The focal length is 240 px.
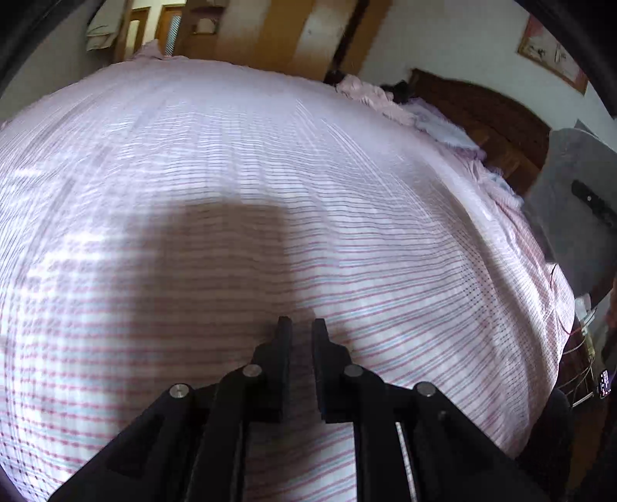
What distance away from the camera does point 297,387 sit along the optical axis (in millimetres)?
101

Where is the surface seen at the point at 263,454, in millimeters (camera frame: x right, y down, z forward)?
(-16, 83, 79)

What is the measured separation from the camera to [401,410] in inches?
2.50

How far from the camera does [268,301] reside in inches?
4.86

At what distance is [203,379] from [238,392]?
3.6 centimetres

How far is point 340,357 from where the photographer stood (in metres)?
0.087

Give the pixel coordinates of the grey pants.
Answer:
(567, 239)

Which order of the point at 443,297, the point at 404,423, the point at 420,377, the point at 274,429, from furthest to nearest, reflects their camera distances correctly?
the point at 443,297, the point at 420,377, the point at 274,429, the point at 404,423

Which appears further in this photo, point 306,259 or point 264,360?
point 306,259

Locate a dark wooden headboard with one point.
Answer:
(481, 112)

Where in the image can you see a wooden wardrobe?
[285, 34]

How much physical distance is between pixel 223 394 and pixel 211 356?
38 mm

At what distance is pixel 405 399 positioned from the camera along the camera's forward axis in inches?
2.60

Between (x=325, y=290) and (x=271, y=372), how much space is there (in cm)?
7.1

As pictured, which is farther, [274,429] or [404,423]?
[274,429]

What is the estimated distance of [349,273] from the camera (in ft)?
0.497

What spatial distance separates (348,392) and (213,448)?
0.047 m

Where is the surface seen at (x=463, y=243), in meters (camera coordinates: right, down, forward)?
(0.189, -0.024, 0.231)

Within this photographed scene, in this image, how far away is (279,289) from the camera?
130 mm

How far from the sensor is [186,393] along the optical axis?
0.060 meters
